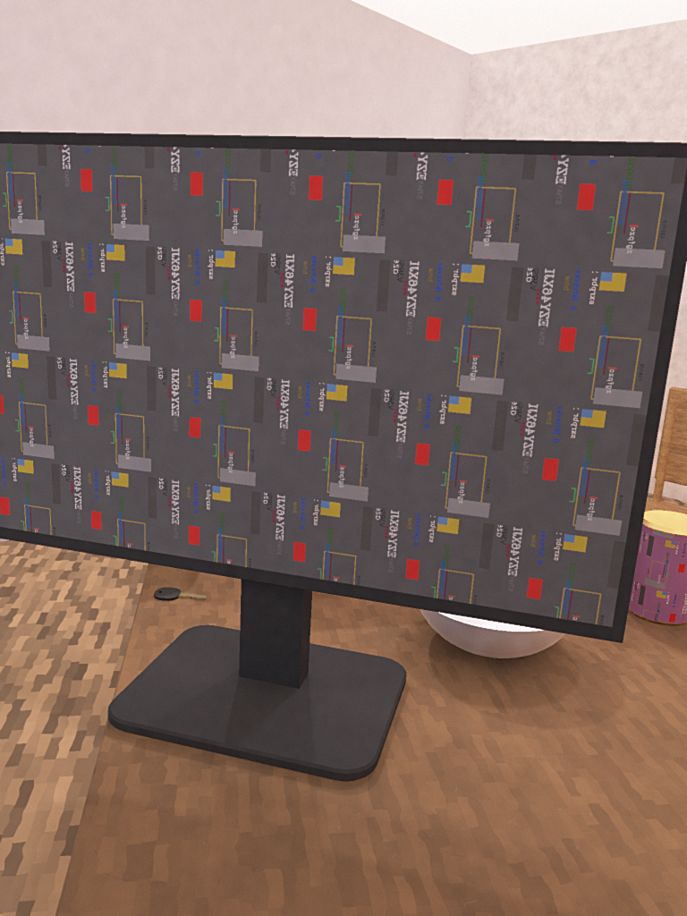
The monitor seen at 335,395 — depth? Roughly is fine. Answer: 0.55 m
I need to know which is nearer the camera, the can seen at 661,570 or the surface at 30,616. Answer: the can seen at 661,570
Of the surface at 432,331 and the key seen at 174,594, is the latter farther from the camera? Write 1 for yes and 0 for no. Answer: 1
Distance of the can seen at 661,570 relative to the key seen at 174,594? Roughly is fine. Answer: 0.52 m
